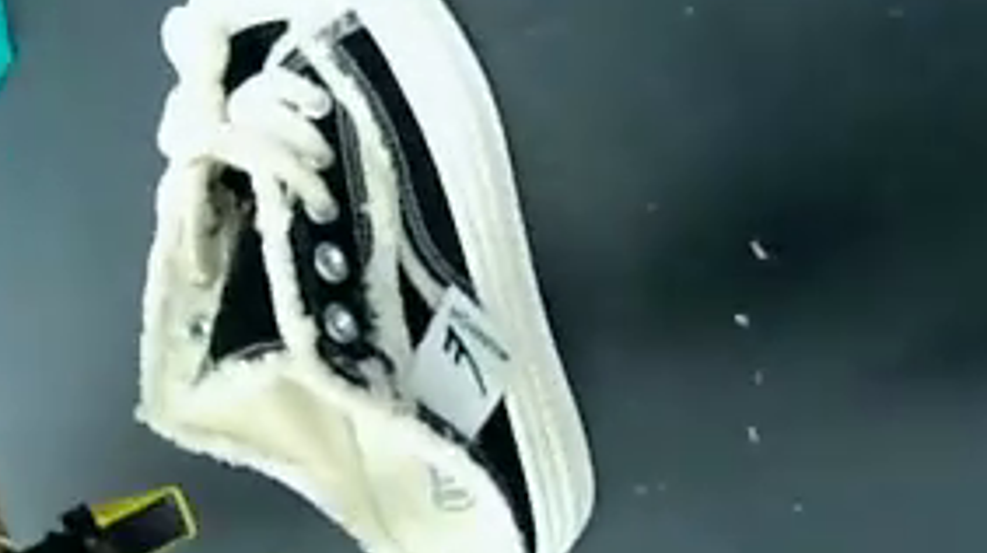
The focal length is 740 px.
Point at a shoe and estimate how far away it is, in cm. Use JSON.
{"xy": [351, 344], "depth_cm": 19.4}
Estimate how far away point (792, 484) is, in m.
0.230
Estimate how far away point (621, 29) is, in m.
0.220
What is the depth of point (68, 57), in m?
0.371
